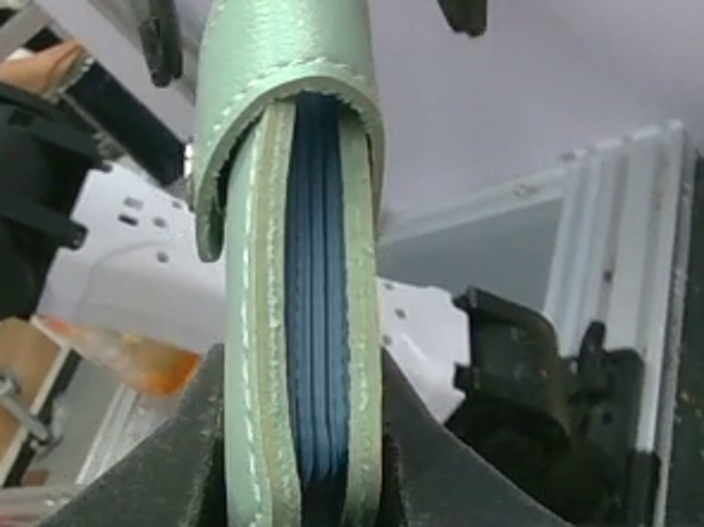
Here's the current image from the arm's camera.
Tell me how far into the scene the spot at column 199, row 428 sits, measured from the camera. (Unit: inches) Maybe 4.1 in.
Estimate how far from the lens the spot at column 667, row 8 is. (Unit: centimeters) Roughly 61.1 cm.
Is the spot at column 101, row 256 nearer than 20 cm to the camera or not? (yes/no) No
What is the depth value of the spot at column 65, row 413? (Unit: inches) The spot at column 65, row 413 sits about 111.5 in away.
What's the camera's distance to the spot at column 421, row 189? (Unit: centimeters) I'd say 81.3 cm.
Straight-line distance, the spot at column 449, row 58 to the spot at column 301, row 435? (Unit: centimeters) Straight line: 62.9 cm.
